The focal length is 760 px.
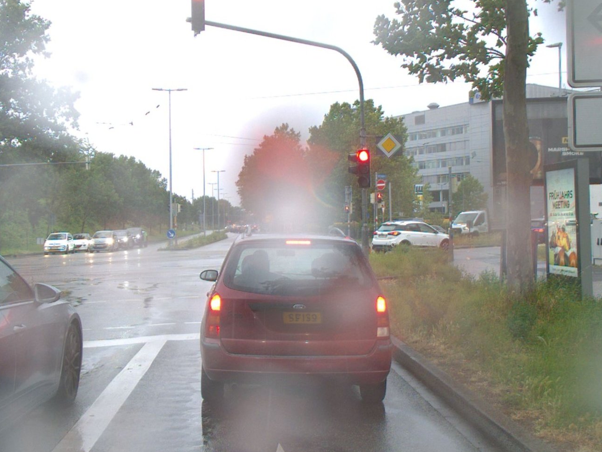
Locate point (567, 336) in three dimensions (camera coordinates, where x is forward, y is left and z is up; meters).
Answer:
(8.77, -3.04, -1.20)

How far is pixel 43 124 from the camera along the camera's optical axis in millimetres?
62717

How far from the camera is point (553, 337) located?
8.45 metres

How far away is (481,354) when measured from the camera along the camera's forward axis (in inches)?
317

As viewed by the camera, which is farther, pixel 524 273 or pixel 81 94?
pixel 81 94

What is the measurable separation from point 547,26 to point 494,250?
6.59 feet

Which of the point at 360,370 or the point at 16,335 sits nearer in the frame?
the point at 16,335

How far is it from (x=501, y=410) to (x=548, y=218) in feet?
5.67

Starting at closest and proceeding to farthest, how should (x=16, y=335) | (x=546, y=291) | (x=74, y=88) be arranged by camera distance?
(x=16, y=335) < (x=546, y=291) < (x=74, y=88)

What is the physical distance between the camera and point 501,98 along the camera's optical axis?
23.4ft

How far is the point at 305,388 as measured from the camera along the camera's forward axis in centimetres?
607

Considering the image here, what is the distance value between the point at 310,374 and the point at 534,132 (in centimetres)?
307

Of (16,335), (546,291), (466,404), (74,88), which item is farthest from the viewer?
(74,88)

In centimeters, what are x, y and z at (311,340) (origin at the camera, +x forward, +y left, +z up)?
(606, -8, -87)

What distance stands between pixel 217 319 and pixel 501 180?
2.98m

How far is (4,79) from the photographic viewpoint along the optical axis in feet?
196

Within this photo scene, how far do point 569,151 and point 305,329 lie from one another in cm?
297

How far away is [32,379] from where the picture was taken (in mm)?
5143

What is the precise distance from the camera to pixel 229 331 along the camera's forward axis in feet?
20.0

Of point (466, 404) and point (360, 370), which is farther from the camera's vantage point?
point (466, 404)

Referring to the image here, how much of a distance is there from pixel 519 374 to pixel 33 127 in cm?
6199

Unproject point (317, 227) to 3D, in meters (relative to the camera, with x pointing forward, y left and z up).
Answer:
(6.14, -0.13, -0.01)

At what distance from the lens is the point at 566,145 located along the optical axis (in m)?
7.11
